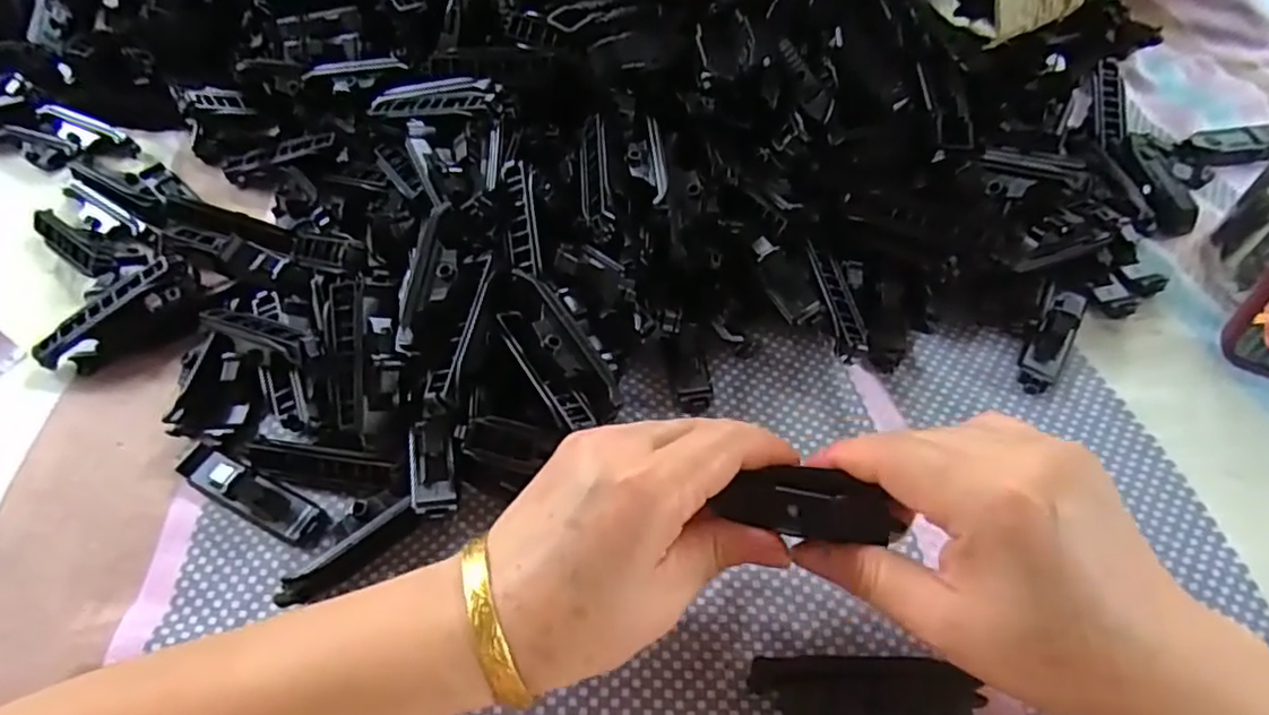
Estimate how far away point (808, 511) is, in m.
0.23
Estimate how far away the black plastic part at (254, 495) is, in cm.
29.5
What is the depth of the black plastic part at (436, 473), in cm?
28.4
